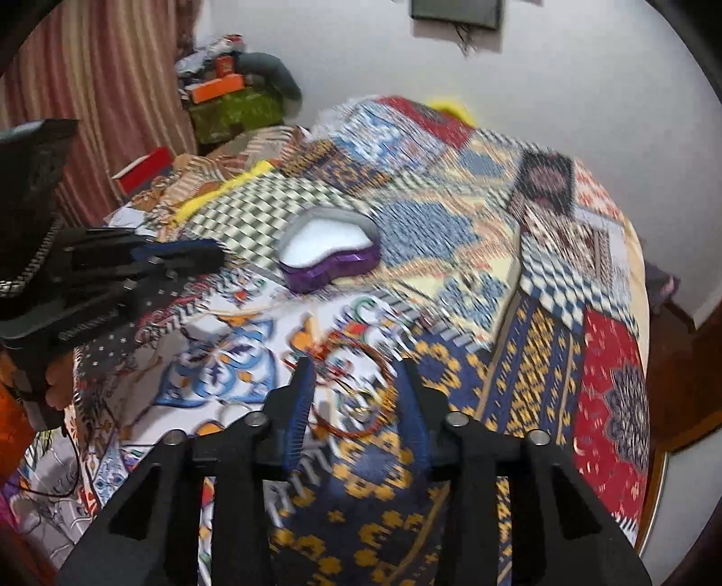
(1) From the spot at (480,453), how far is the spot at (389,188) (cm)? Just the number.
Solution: 44.5
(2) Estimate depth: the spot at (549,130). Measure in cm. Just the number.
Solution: 86.0
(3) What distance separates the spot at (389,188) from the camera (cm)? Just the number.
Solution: 44.3
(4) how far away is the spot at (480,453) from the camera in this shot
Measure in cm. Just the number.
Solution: 6.0
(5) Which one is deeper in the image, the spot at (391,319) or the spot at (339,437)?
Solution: spot at (391,319)
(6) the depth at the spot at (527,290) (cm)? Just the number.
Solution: 21.5
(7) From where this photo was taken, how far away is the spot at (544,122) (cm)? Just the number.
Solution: 84.7
